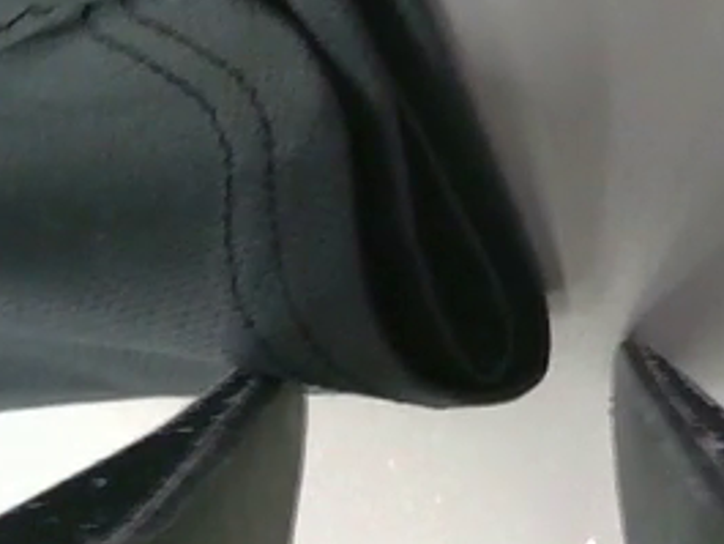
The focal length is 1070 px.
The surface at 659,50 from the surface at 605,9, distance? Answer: 0.3 inches.
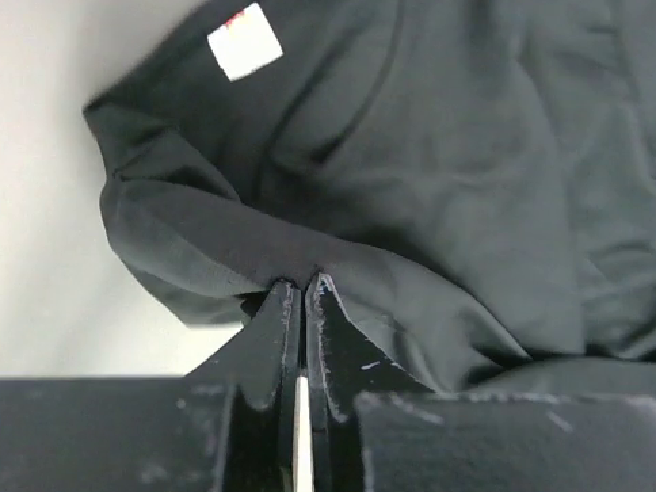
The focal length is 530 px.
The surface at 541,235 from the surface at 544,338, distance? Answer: 3.8 inches.
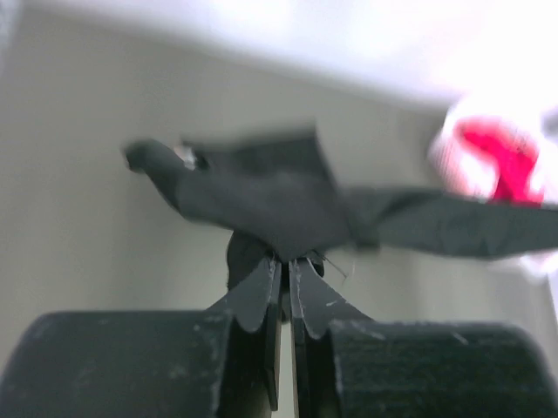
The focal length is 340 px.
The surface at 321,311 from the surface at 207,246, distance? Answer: 18.1 inches.
